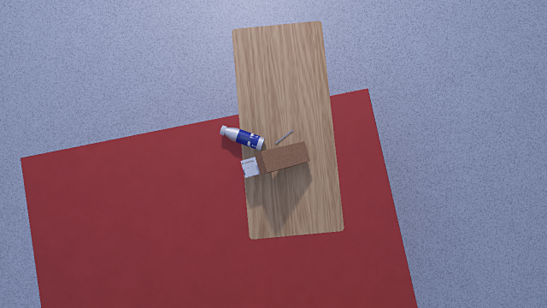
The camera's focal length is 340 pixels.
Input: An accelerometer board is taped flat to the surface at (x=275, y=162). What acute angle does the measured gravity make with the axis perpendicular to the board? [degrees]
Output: 31
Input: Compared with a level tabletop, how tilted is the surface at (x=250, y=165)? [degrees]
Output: 0
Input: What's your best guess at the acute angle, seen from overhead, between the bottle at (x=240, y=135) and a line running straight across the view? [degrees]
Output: 20
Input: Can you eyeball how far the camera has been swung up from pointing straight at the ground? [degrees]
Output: 5
